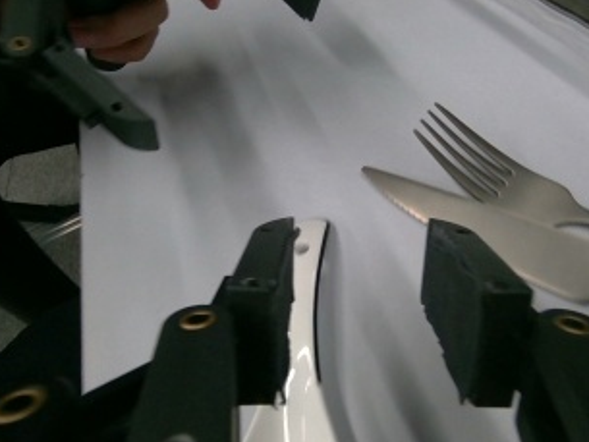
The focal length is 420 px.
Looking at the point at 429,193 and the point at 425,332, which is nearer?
the point at 425,332

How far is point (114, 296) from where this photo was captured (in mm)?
192

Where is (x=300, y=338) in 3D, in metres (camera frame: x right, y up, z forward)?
(0.002, -0.043, 0.152)

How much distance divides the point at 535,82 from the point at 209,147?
16.1cm

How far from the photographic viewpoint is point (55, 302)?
1.309 feet

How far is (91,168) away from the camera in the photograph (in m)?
0.250

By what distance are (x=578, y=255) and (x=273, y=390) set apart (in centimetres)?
11.2

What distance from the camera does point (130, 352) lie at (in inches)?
6.83

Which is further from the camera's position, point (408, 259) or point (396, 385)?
point (408, 259)

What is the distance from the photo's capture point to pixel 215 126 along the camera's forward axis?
0.770 ft

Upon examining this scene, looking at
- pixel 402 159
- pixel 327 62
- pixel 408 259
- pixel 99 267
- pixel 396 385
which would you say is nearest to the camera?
pixel 396 385

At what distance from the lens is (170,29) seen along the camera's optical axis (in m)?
0.311

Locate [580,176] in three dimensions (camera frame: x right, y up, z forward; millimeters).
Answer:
(106, 17, 149)

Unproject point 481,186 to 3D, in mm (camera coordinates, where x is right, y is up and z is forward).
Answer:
(73, 13, 159)

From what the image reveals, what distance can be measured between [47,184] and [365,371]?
138.1cm

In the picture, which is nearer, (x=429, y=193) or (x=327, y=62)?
(x=429, y=193)

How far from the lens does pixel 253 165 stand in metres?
0.208

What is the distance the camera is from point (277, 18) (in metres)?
0.275

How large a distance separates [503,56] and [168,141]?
0.179 meters

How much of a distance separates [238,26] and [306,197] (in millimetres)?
161

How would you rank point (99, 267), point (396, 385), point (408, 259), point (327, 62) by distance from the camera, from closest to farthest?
point (396, 385), point (408, 259), point (99, 267), point (327, 62)

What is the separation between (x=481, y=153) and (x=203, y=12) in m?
0.238

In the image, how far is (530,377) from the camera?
2.50 inches
